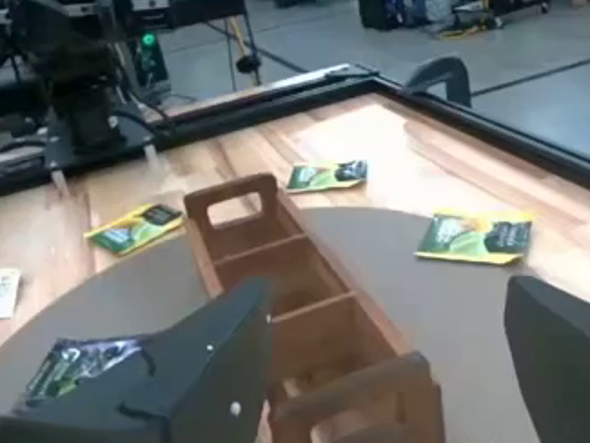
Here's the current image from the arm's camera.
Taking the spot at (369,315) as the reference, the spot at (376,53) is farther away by three hundred sixty-eight centimetres.
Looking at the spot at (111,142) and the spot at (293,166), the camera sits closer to the spot at (293,166).
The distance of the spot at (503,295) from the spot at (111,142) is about fifty-two centimetres.
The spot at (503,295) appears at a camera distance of thirty-seven centimetres.
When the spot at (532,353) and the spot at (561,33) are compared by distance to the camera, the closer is the spot at (532,353).
